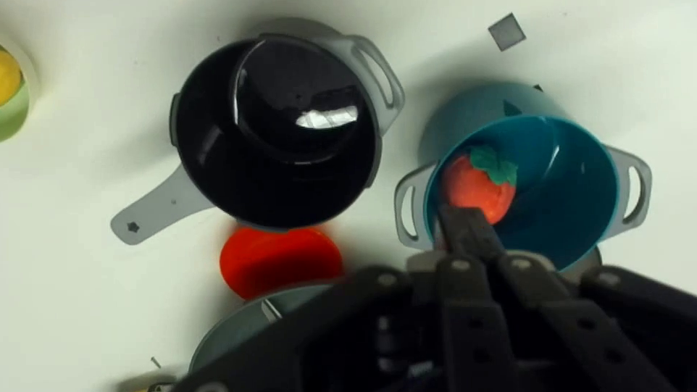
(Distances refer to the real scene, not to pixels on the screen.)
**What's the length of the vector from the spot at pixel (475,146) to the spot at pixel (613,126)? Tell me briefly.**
They're about 10.5 cm apart.

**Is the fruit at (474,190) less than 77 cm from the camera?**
yes

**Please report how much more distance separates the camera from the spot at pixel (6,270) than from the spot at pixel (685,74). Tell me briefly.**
Roughly 9.7 cm farther from the camera.

